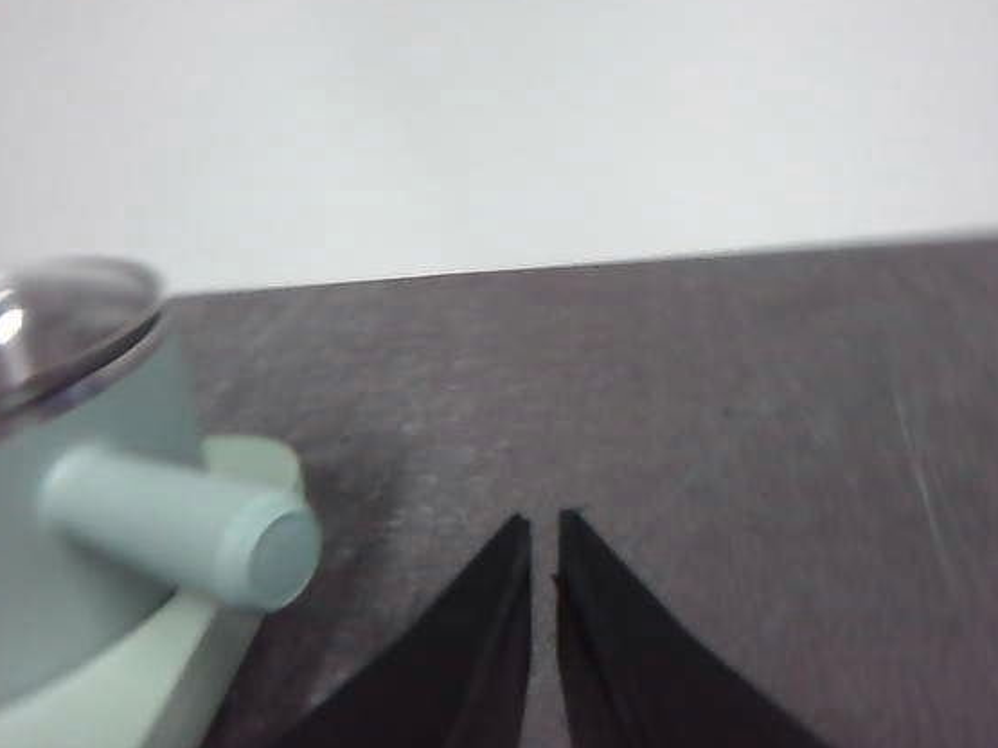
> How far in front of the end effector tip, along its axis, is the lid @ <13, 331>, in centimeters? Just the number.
19.2
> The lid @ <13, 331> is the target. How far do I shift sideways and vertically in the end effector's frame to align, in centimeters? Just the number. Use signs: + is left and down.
20.5, 3.7
